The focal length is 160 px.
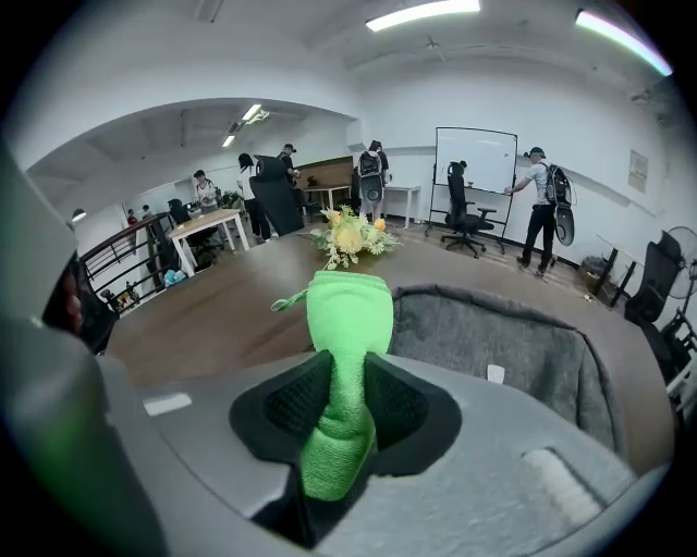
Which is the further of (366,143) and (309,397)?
(366,143)

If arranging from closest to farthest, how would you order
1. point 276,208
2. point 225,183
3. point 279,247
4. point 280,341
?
1. point 280,341
2. point 279,247
3. point 276,208
4. point 225,183

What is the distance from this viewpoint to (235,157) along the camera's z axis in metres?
4.349

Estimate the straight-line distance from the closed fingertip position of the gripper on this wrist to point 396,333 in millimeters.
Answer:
81

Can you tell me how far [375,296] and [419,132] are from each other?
336.5 centimetres

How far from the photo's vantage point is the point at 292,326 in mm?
224

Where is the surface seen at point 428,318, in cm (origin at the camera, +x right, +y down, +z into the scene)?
(8.6, 5.1, 16.8)

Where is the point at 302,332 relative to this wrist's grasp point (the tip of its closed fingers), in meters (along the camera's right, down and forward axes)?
(-0.060, 0.032, 0.109)

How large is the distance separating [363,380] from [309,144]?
16.564 ft

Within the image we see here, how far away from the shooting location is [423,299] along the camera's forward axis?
17.8 centimetres

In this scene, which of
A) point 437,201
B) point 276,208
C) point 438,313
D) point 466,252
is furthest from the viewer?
point 437,201

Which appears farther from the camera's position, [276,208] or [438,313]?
[276,208]

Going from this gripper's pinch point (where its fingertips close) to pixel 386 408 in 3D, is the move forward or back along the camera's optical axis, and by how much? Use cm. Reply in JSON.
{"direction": "back", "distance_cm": 3.3}

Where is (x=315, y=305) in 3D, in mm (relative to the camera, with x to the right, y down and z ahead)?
(-26, 25, 120)

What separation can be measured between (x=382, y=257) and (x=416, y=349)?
0.874 ft

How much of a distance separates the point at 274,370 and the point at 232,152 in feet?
23.443

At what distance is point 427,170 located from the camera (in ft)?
8.202

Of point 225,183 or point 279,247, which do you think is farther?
point 225,183

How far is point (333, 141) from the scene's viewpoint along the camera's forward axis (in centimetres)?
323.7

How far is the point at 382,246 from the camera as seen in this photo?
1.273ft

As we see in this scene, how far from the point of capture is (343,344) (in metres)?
0.104

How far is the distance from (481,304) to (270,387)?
0.721ft

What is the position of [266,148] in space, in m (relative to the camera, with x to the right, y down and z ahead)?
(-2.974, -4.365, 4.611)

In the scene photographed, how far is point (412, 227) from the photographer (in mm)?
2831

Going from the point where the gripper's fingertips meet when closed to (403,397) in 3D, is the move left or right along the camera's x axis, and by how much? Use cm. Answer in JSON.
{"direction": "right", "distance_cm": 3.3}

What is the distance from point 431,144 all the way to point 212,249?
4437mm

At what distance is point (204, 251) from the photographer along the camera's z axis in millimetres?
2468
